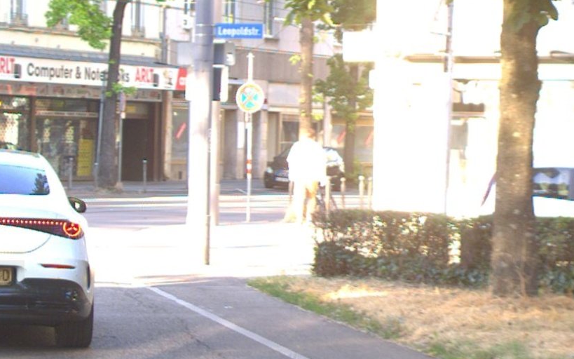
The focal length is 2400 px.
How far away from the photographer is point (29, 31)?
249 feet

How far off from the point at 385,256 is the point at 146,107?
4641 cm

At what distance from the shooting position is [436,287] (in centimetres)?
2369

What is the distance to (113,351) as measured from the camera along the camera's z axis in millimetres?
17486

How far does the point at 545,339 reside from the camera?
17325mm

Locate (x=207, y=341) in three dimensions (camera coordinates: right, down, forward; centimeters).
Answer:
(-61, 124, 1844)

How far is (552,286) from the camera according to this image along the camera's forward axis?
20.5 metres

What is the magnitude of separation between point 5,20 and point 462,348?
57968mm

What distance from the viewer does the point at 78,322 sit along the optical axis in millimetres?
17081

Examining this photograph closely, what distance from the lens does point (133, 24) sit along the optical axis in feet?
241

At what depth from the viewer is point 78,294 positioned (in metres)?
16.6

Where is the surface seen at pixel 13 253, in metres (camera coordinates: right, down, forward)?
(-1.87, 0.50, 16.44)

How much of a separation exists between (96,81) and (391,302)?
5839cm

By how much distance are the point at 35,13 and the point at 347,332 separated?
57.9 m

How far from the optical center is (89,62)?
2977 inches

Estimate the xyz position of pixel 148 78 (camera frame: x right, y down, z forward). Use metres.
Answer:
(-4.56, -3.31, 79.08)
